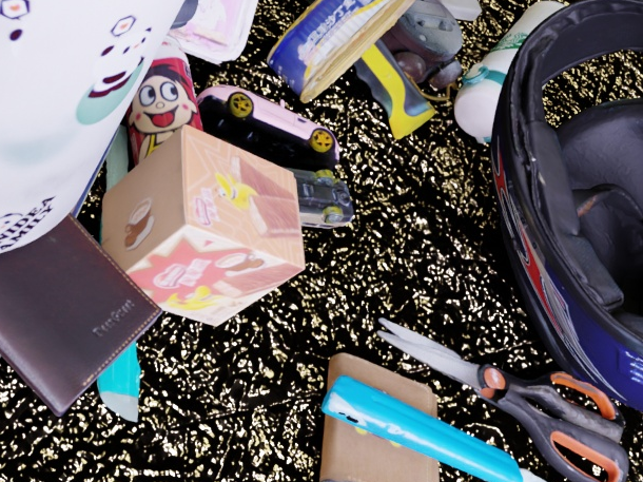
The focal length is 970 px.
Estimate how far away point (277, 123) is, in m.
0.74
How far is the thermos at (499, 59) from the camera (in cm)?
97.6
